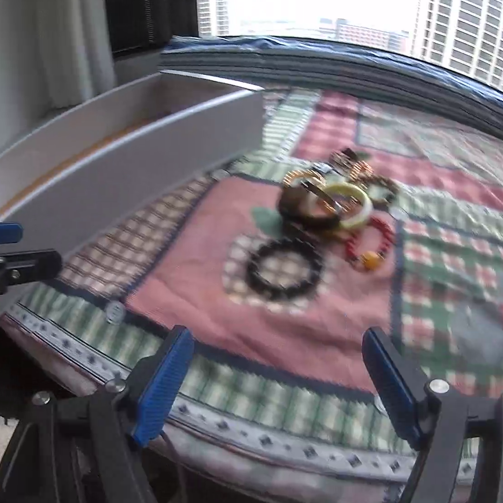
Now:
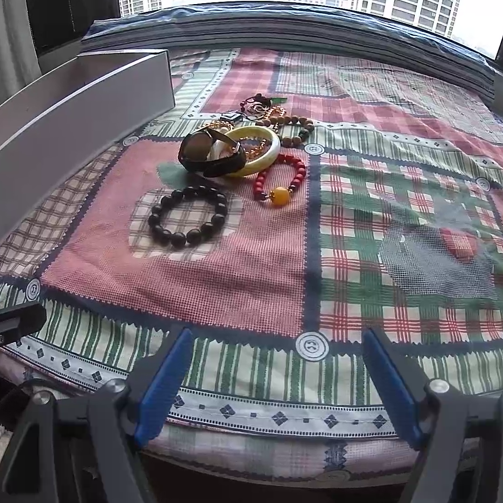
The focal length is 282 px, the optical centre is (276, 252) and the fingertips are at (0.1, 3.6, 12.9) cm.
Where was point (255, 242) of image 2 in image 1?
[347, 303]
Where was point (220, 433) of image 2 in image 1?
[299, 470]
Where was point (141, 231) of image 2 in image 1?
[236, 274]
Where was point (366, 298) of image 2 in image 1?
[435, 364]
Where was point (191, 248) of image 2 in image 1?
[287, 301]
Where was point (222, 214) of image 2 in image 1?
[317, 271]
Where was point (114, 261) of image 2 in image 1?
[209, 301]
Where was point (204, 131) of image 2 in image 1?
[301, 182]
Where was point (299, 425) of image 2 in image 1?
[370, 468]
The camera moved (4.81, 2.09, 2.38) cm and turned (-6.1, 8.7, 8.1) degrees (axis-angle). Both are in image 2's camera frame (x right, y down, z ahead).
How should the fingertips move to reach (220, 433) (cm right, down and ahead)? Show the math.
Same point in image 1: (299, 470)
Lens distortion: too large to triangulate
Depth by eye ≈ 15.0 cm
Right of the camera ≈ -3.6 cm
Down from the camera ≈ 11.5 cm
From the fingertips = (right, down, depth) - fingertips = (-3.6, 11.5, 15.0) - (0.1, 3.6, 12.9) = (-3.7, 7.9, 2.1) cm
Between the fingers? no
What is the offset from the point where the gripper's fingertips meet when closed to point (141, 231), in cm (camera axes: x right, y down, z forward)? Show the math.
Same point in image 1: (236, 274)
Lens distortion: too large to triangulate
Depth by eye ≈ 24.1 cm
Right of the camera ≈ -12.6 cm
Down from the camera ≈ -2.0 cm
From the fingertips = (right, down, depth) - fingertips = (-12.6, -2.0, 24.1) - (0.1, 3.6, 12.9) = (-12.7, -5.6, 11.2) cm
Between the fingers? no
